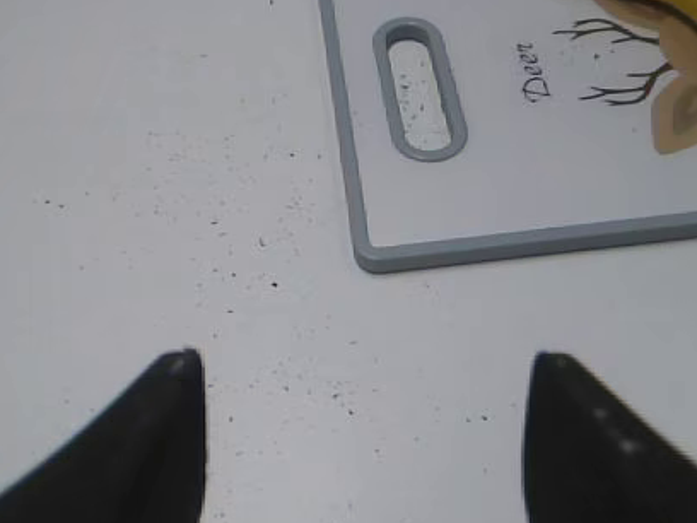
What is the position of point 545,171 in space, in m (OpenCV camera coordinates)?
(0.100, -0.045, 0.422)

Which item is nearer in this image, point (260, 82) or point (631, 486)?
point (631, 486)

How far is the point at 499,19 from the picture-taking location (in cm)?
48.6

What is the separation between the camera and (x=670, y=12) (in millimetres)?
477

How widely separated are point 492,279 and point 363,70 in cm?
15.1

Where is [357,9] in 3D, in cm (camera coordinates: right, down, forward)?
(0.6, -15.3, 49.8)

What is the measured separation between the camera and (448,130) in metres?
0.442

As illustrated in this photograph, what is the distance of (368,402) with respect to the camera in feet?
1.192

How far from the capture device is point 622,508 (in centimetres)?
8.5

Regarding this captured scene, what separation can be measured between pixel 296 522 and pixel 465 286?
12.9 cm

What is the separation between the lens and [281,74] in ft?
1.555

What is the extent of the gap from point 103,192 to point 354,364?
0.537 ft

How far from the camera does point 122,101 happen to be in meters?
0.468

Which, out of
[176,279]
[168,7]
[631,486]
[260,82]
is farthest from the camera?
[168,7]

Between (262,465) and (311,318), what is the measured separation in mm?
70

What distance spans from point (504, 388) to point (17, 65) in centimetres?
33.4

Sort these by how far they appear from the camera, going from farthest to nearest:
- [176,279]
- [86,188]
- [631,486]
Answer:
[86,188] > [176,279] > [631,486]

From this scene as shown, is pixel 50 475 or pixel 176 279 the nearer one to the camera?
pixel 50 475

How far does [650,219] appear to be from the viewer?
0.402 metres

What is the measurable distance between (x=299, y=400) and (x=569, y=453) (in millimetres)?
272

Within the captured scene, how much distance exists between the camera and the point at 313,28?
0.495 m

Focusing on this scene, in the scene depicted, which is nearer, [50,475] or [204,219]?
[50,475]

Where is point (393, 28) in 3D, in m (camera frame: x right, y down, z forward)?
(0.027, -0.138, 0.486)
